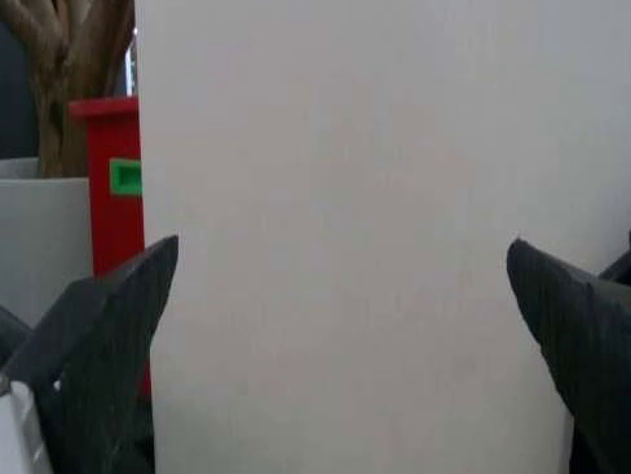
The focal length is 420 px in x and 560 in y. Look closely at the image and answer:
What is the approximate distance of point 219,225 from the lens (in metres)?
0.439

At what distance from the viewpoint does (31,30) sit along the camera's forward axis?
72.1 cm

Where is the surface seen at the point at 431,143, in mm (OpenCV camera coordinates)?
(111, -67, 403)

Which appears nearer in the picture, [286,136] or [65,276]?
[286,136]

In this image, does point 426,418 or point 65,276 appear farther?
point 65,276

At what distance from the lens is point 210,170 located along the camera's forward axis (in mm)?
434

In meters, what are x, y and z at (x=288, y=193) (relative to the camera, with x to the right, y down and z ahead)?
(-0.027, -0.033, 0.426)

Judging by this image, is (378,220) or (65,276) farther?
(65,276)

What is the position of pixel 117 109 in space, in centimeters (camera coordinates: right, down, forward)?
(-26.6, -12.8, 55.6)

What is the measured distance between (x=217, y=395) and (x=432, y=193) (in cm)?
28.1

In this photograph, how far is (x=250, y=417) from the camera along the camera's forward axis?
18.05 inches

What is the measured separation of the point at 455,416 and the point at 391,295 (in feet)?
0.380

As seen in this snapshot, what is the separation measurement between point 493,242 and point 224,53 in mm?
298

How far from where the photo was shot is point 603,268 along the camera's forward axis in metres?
0.398

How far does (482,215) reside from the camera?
40.5cm

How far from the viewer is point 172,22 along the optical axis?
1.375 ft

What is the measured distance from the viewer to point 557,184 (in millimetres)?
393

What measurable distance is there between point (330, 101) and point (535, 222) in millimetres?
214

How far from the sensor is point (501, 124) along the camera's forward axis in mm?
394

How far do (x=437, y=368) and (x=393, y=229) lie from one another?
116 mm

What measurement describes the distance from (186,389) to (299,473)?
144 millimetres
